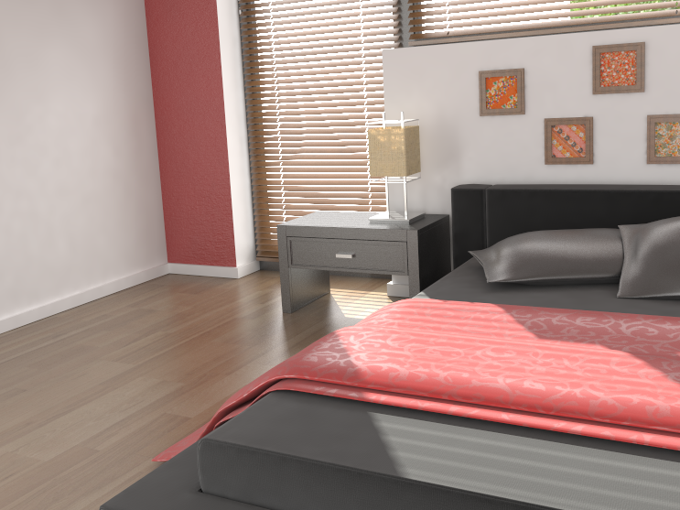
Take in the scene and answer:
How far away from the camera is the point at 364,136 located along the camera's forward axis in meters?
4.27

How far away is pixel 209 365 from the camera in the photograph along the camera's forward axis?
3.17 metres

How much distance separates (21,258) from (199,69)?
4.69ft

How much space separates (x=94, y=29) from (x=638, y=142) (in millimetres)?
2735

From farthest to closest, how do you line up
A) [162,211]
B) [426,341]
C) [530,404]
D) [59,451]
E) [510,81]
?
1. [162,211]
2. [510,81]
3. [59,451]
4. [426,341]
5. [530,404]

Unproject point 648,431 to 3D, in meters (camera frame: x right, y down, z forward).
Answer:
(0.61, 0.35, 1.67)

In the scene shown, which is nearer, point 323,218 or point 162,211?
point 323,218

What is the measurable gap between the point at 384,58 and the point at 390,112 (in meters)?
0.26

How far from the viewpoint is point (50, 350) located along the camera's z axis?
3452 mm

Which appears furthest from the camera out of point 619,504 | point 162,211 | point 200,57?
point 162,211

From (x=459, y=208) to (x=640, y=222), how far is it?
29.1 inches

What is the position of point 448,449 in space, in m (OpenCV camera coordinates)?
(0.22, 0.39, 1.68)

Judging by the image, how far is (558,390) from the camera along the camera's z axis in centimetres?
182

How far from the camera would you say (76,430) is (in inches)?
103

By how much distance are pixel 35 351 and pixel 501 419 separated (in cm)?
237

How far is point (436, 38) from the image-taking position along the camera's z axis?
402cm

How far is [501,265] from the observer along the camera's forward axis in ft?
9.63

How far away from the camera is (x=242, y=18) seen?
4.47 meters

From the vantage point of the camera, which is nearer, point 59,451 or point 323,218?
point 59,451

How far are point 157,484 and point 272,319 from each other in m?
1.95

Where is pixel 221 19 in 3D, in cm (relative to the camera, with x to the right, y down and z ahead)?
(-65, -128, 434)

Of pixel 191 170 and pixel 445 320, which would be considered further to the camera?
pixel 191 170

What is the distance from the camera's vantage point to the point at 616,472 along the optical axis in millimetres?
1560
